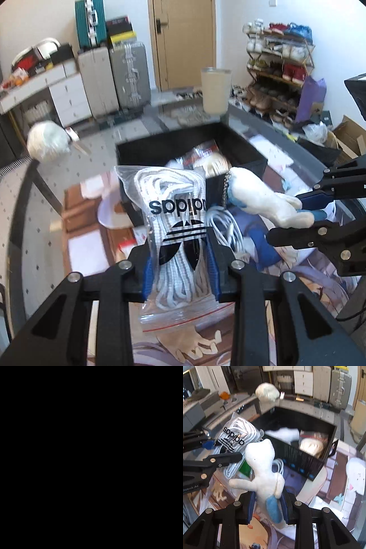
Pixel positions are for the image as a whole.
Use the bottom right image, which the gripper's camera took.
Give the depth of the white plush toy @ column 264, row 472 relative to the camera.
A) 9.5 centimetres
B) 17.7 centimetres
-> A
how far away is the black box @ column 303, row 457 from the camera in this shot
A) 14.5 centimetres
B) 5.1 centimetres
C) 8.6 centimetres
-> A
Along the viewing direction, how far away is the spot at column 187, row 482?
A) 10.2 centimetres
B) 6.3 centimetres
-> B
Which is at a greater distance from the camera, the spot at column 307, row 425 or the spot at column 208, row 445?
A) the spot at column 307, row 425
B) the spot at column 208, row 445
-> A
Camera-to-spot at column 326, row 400 range?
A) 191.9 centimetres
B) 125.0 centimetres
-> B
distance the spot at column 326, row 400 and the white plush toy @ column 264, row 472
A) 370.4 centimetres
B) 178.9 centimetres
-> B
Which of the spot at column 190, row 499 and the spot at column 271, row 385 is the camera farther from?
A) the spot at column 190, row 499
B) the spot at column 271, row 385
-> B
